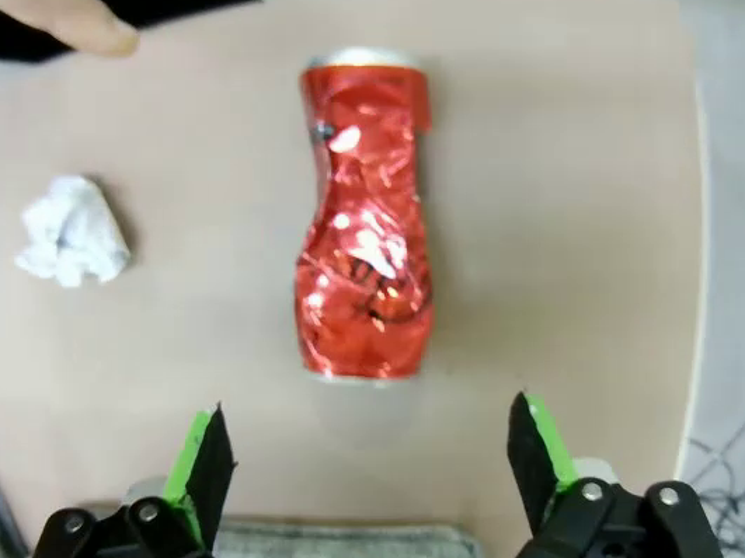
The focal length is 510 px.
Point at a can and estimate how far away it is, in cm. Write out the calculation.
Position in the image: (366, 220)
Opposite edges: (363, 48), (363, 377)
Apparent size = 377 - 48 = 329 px
Real size ≈ 12.4 cm
Depth = focal length · real size / apparent size = 510 · 12.4 / 329 = 19.2 cm
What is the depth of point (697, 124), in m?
0.19
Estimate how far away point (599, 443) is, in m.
0.23
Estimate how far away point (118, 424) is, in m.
0.28
